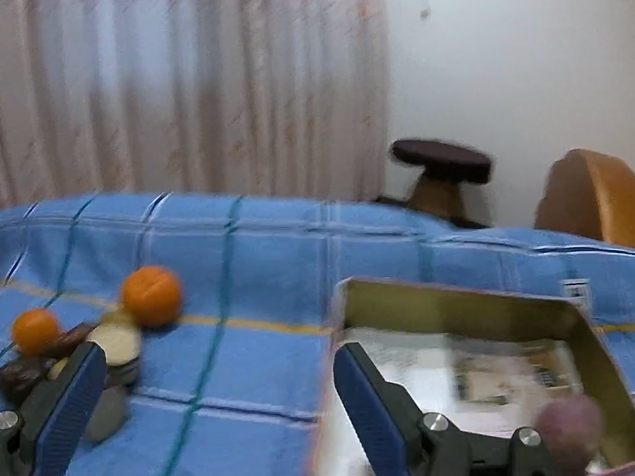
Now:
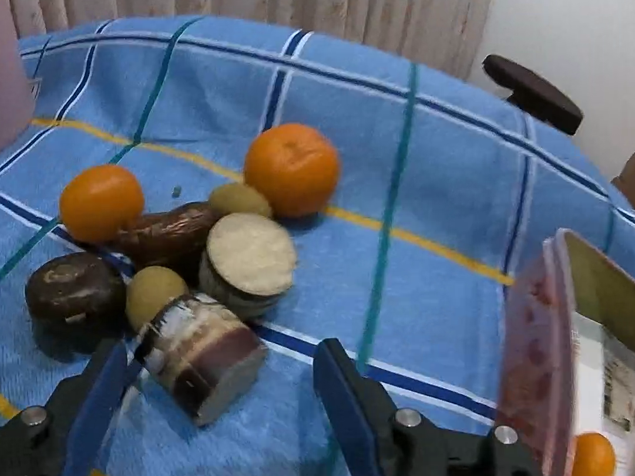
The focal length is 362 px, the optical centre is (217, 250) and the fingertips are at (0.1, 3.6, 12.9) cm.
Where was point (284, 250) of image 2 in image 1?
[133, 339]
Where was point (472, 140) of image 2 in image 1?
[276, 243]
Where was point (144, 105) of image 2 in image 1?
[60, 268]
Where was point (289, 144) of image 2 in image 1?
[144, 279]
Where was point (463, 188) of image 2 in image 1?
[276, 277]
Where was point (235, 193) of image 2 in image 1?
[113, 315]
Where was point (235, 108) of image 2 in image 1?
[118, 263]
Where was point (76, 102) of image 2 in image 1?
[16, 270]
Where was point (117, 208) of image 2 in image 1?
[43, 332]
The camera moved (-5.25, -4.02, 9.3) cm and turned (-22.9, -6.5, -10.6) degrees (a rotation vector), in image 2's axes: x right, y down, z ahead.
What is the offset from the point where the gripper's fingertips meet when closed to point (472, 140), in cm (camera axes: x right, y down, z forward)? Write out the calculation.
Match in image 1: (276, 243)
Lens distortion: too large to triangulate
Estimated depth ≈ 15.7 cm
Right of the camera ≈ 14.1 cm
Down from the camera ≈ -6.1 cm
Offset = (right, down, depth) - fingertips = (14.1, -6.1, 15.7) - (0.1, 3.6, 12.9) = (14.0, -9.7, 2.8) cm
Is that point where the fingertips would close? no
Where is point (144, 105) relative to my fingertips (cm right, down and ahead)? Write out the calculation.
Match in image 1: (60, 268)
Lens distortion: too large to triangulate
Estimated depth ≈ 21.9 cm
Right of the camera ≈ -4.8 cm
Down from the camera ≈ -9.5 cm
Offset = (right, down, depth) - fingertips = (-4.8, -9.5, 21.9) - (0.1, 3.6, 12.9) = (-4.9, -13.1, 9.0) cm
Is that point where the fingertips would close? no
